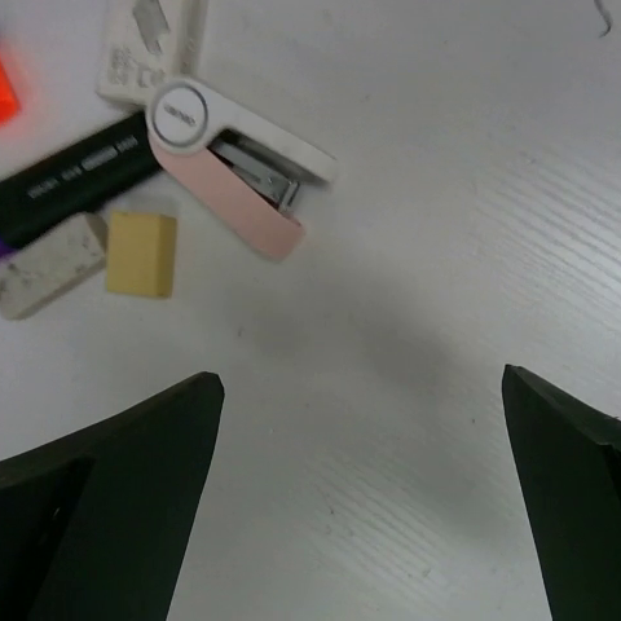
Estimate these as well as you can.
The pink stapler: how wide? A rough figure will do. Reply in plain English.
Close to 4 cm.
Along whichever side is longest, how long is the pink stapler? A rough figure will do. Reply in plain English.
It comes to about 6 cm.
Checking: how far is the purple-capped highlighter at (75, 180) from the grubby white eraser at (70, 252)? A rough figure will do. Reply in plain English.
3 cm or so.
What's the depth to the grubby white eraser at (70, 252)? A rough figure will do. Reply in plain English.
It's roughly 20 cm from the lens.
